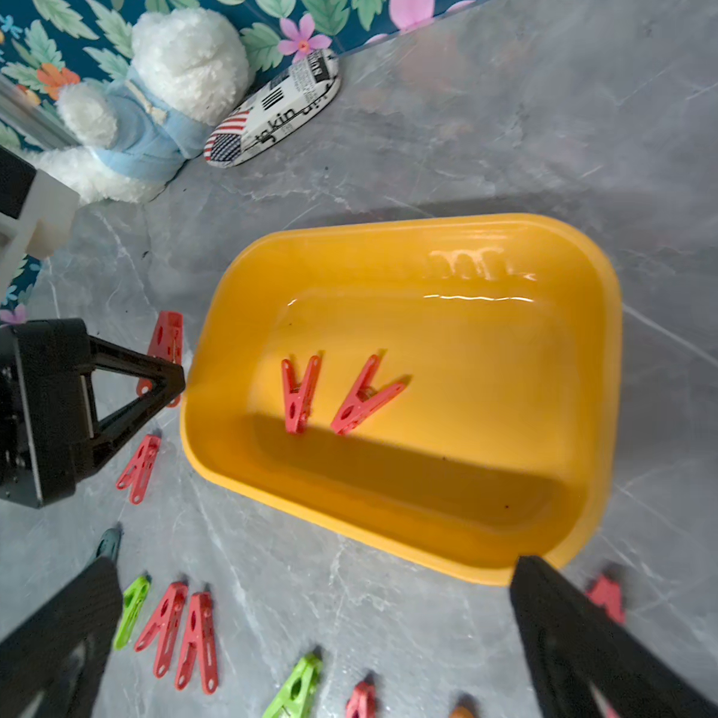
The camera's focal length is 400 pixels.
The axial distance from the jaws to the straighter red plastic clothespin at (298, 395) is 0.189m.
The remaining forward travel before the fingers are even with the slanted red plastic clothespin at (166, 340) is 0.174m.
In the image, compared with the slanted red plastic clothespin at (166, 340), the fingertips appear lower.
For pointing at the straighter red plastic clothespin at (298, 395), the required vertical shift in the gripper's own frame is down.
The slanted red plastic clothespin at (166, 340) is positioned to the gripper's left.
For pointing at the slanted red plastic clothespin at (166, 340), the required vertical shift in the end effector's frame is down.
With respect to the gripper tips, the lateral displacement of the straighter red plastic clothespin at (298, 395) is 0.005m to the left.
